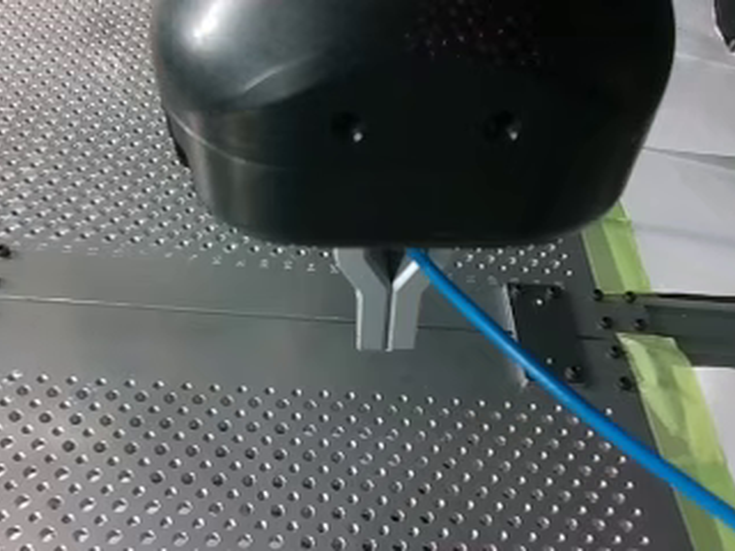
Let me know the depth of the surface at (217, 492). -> Estimated at 45.2 centimeters.
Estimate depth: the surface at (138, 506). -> Roughly 43.7 centimeters.
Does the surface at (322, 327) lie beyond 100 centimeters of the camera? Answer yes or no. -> no
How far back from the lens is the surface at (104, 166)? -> That's 63.1 centimeters.
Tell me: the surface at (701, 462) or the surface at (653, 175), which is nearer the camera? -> The surface at (701, 462) is in front.
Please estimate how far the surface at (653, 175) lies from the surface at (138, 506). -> My estimate is 59.7 centimeters.
